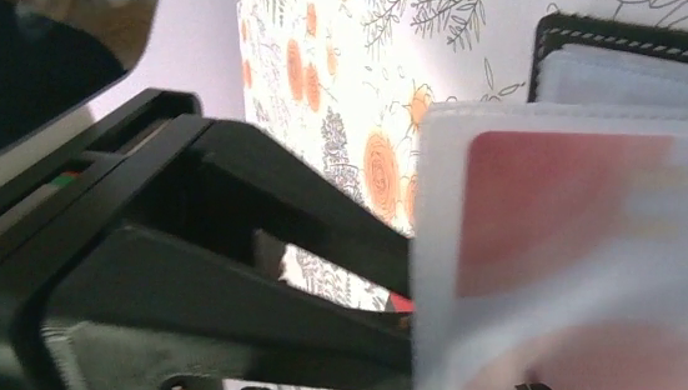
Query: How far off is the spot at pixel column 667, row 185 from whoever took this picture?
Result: roughly 6.7 centimetres
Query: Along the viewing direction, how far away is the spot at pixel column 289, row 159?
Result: roughly 12.3 centimetres
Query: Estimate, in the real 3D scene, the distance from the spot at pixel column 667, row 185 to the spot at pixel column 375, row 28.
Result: roughly 17.9 centimetres
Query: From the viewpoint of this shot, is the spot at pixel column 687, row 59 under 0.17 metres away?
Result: yes
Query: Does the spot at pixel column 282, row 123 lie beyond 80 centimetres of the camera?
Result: no
